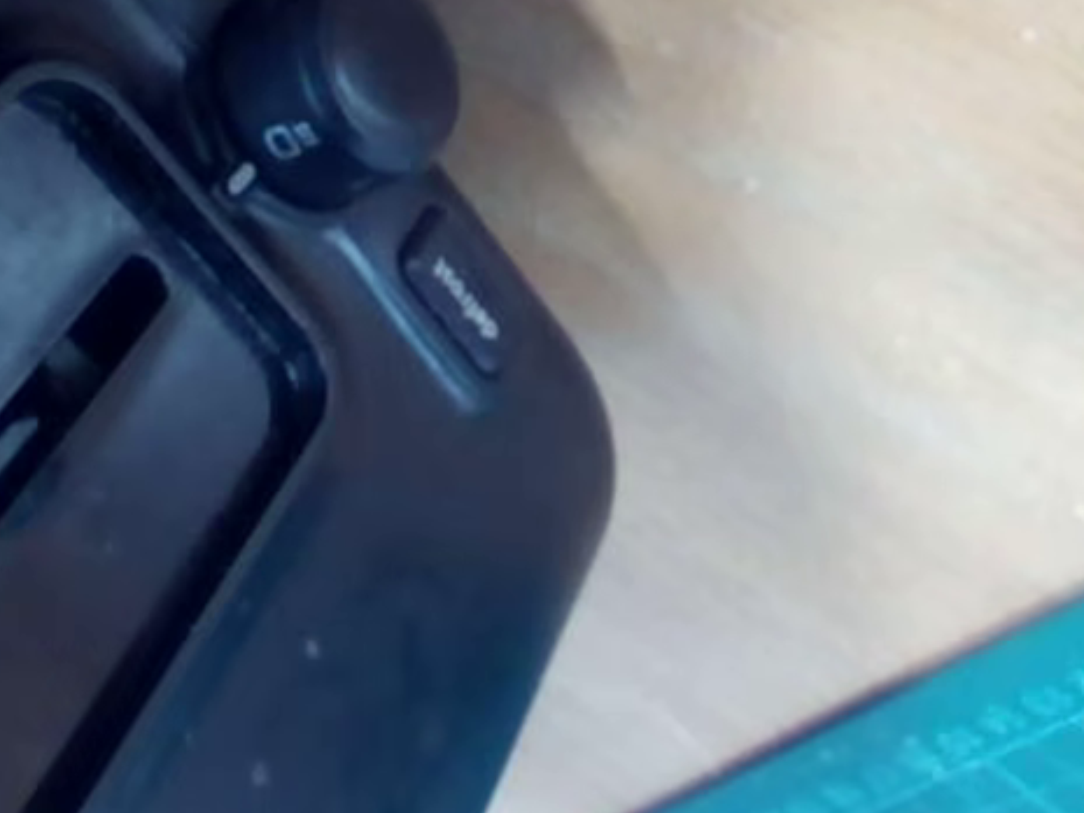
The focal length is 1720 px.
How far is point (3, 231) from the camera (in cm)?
23.4
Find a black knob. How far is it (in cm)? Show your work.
Position in the image: (339, 64)
Edges: (230, 130), (446, 38)
Size in the image = sqrt((446 - 230)^2 + (130 - 38)^2) = 235 px
Actual size ≈ 3.8 cm
Distance = focal length * actual size / size in the image = 1720 * 3.8 / 235 = 27.8 cm
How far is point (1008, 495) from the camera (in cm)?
35.7
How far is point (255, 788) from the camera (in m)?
0.239
